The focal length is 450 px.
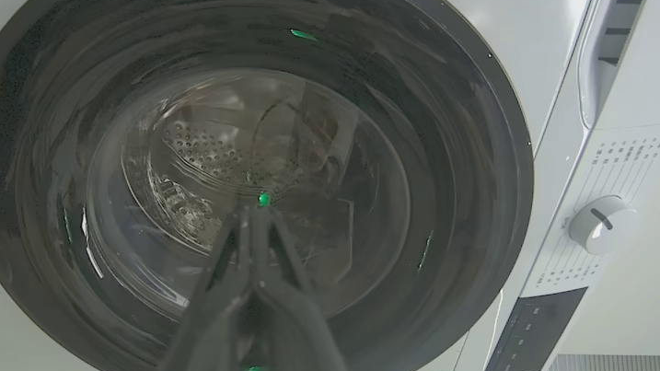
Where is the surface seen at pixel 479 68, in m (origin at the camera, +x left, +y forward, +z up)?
(-0.106, 0.344, 0.084)

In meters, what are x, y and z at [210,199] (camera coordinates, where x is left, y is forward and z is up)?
(0.129, 0.472, -0.015)

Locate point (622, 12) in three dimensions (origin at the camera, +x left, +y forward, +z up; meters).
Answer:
(-0.216, 0.364, 0.129)

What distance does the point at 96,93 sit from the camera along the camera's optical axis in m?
0.342

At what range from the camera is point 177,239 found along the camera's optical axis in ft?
1.629

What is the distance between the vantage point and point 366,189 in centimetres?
44.9

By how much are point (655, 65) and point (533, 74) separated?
0.103 meters

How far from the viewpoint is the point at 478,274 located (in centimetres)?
43.6

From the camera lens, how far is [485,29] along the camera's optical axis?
1.161ft

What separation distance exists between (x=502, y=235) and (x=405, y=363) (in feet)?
0.578

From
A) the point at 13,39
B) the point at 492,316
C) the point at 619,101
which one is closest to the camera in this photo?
the point at 13,39

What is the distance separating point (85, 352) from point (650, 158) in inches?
23.57

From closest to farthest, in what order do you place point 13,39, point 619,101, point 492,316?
point 13,39 → point 619,101 → point 492,316

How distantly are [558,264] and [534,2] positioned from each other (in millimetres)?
283

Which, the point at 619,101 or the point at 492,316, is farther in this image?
the point at 492,316

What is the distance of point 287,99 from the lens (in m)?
0.402

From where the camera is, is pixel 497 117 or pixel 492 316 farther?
pixel 492 316

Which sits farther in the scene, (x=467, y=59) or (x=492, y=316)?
(x=492, y=316)

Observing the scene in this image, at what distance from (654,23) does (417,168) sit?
20.6 centimetres

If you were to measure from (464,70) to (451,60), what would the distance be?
0.49 inches

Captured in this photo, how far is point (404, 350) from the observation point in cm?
48.2

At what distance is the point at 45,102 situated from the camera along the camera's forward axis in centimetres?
33.3

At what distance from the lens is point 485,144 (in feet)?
1.227
